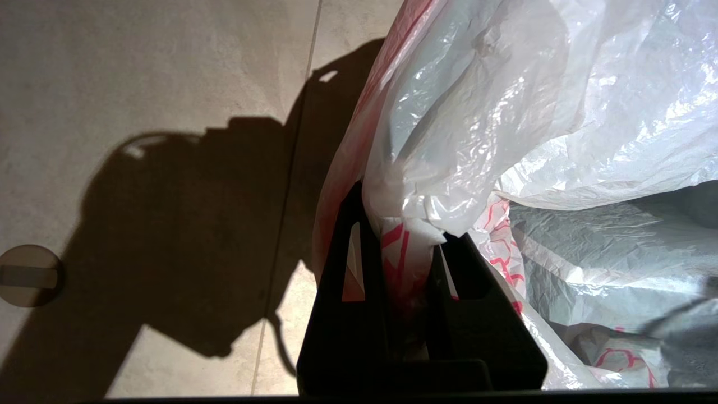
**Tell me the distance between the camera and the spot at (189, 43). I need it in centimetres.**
35.7 centimeters.

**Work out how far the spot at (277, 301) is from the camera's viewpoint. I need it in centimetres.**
38.1 centimeters.

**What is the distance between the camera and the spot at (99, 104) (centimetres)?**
34.7 centimeters.

